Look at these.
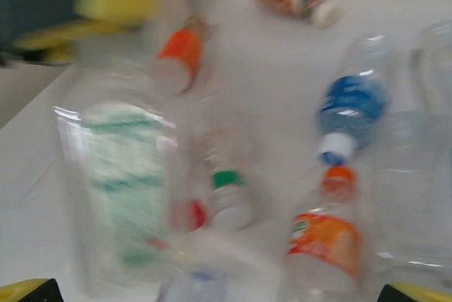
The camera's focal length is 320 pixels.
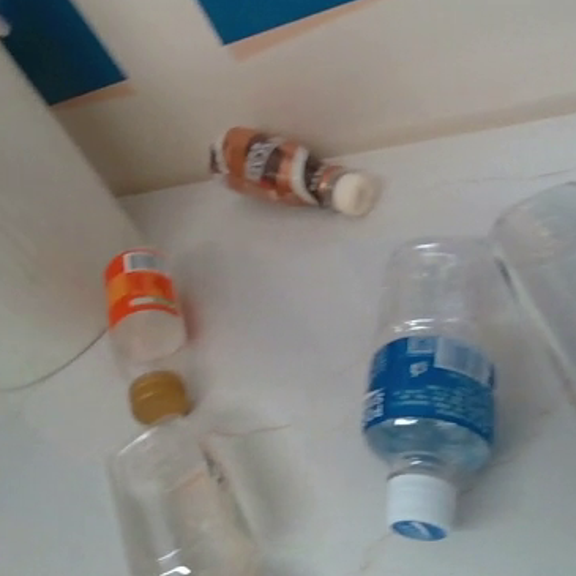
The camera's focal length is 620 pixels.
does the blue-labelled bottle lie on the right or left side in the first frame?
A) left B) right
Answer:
B
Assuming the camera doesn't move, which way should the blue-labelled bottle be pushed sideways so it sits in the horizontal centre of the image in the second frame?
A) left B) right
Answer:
A
